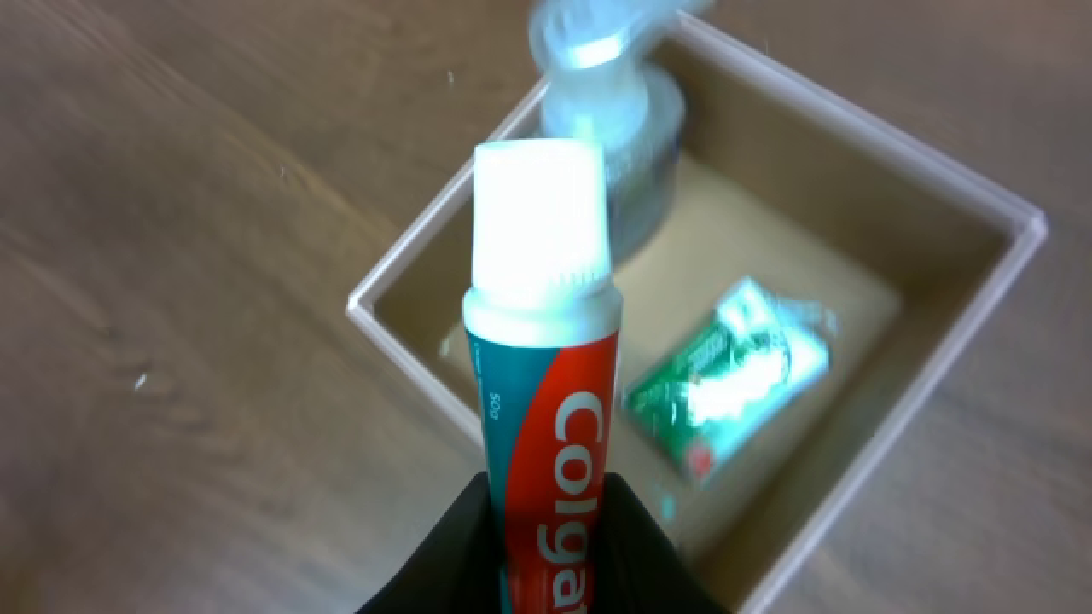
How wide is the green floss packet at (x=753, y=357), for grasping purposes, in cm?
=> 5.2 cm
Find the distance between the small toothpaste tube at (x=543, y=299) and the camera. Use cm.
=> 6.6 cm
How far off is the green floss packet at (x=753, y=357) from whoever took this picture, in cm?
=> 26.1 cm
